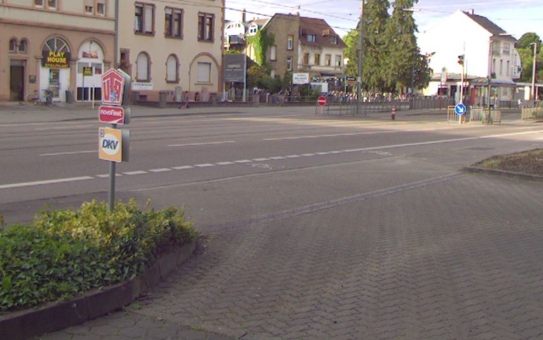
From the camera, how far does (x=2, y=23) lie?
1405 inches

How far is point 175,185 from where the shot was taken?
1127cm

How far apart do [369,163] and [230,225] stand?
8.06 metres

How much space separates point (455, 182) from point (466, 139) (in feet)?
39.3

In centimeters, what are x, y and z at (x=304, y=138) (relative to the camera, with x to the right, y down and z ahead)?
(105, -102, 2145)

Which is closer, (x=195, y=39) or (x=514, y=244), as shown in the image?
(x=514, y=244)

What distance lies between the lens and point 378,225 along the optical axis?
829 centimetres

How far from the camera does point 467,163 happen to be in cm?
1473

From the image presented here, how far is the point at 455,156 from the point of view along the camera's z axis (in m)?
17.3

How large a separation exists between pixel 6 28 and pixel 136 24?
1124 centimetres

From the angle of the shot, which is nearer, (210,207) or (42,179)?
(210,207)

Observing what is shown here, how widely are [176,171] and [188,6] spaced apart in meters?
38.6

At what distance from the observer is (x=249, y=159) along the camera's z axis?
1552cm

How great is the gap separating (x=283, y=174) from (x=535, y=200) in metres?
4.52

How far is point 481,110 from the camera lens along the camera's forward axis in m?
38.2

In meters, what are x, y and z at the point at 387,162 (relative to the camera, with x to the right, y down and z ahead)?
(2.75, -0.20, 15.99)

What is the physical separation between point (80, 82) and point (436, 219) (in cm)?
3379

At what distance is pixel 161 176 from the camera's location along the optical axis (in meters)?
12.4

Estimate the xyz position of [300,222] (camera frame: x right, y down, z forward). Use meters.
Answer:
(0.35, 0.64, 8.53)

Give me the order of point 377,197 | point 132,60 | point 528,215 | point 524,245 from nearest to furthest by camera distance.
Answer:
point 524,245 < point 528,215 < point 377,197 < point 132,60

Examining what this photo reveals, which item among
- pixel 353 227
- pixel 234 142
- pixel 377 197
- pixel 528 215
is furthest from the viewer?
pixel 234 142

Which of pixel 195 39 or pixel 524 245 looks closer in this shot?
pixel 524 245

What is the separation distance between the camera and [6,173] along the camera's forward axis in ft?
37.8
